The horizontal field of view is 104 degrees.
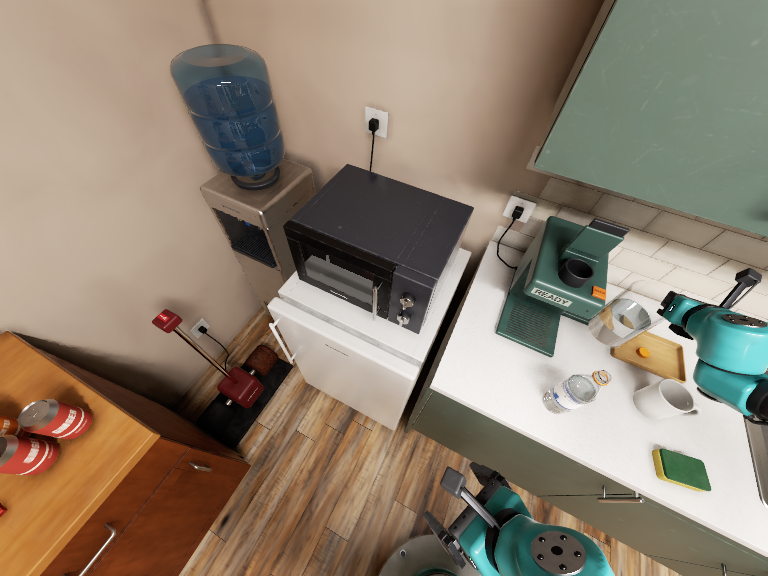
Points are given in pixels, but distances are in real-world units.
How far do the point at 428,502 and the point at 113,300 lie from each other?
1.571 meters

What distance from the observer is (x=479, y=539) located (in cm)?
36.5

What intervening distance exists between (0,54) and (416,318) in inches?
45.24

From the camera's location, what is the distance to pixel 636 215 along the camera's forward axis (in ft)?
2.791

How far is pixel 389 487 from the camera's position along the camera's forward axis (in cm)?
143.2

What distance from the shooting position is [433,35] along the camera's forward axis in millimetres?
763

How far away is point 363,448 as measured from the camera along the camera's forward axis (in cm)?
152.3

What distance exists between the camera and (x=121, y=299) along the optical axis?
1122 mm

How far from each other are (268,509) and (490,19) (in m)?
1.927

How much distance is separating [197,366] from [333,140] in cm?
138.9

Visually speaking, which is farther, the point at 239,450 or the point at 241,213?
the point at 239,450

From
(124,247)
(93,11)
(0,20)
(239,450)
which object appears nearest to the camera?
(0,20)

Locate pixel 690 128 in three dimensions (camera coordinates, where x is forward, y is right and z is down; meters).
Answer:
(0.431, 0.442, -0.230)

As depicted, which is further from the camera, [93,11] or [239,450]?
[239,450]

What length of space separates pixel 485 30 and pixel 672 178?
1.773 feet

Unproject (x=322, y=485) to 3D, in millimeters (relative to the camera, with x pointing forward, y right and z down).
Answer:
(1424, -293, 942)

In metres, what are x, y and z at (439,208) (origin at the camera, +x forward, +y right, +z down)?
(0.915, 0.170, -0.244)

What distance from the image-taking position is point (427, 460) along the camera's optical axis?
1505mm

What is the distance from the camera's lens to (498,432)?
95.8 centimetres

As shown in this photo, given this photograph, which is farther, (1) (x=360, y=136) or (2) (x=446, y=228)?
(1) (x=360, y=136)

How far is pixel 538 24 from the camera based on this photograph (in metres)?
0.663

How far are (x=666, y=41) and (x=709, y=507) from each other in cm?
94.7

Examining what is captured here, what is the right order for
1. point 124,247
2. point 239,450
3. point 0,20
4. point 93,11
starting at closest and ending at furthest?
point 0,20 < point 93,11 < point 124,247 < point 239,450
